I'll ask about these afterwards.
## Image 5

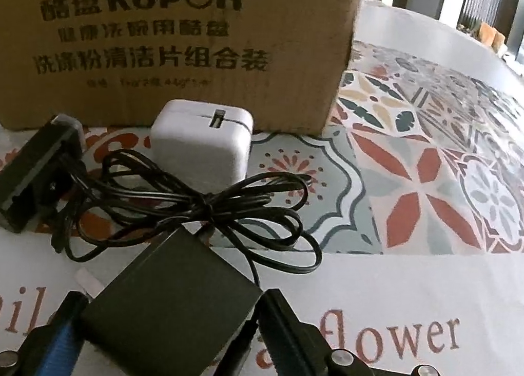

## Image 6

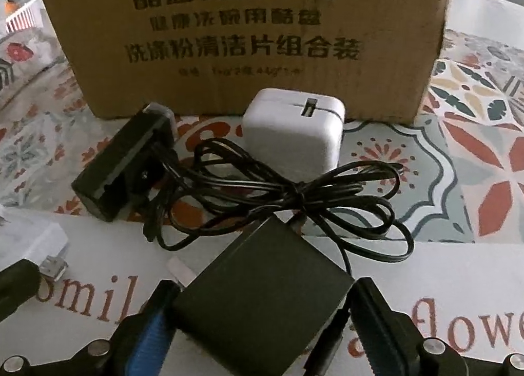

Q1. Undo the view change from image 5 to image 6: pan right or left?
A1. right

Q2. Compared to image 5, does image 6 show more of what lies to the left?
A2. yes

